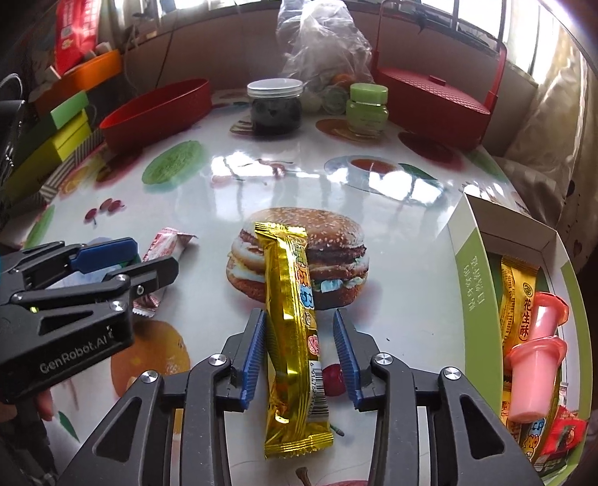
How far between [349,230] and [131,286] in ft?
0.48

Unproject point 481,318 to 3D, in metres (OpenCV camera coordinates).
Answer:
(0.109, 0.043, 0.101)

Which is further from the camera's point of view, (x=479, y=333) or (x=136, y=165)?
(x=136, y=165)

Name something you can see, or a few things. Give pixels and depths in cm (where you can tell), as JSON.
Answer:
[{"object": "yellow peanut-crisp packet", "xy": [516, 293]}, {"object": "open green-and-white carton", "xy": [468, 270], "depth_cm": 12.9}, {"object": "gold-foil snack bar", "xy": [291, 322], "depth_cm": 10.0}]

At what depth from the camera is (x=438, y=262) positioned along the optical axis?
15.0cm

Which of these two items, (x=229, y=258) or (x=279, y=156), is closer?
(x=229, y=258)

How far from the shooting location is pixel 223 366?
0.228ft

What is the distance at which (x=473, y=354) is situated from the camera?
9.8cm

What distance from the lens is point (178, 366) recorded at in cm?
10.7

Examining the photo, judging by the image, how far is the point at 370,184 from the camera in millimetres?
201

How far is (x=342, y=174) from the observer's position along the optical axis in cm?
21.0

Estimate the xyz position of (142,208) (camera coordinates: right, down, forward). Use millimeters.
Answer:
(-152, -35, 187)

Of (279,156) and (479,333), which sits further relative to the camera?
(279,156)

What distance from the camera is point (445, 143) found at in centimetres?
27.5

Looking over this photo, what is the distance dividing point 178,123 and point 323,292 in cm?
32.0

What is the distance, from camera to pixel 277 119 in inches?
10.09

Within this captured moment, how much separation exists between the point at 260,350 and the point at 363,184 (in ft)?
0.54

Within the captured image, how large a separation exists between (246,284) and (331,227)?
73 millimetres
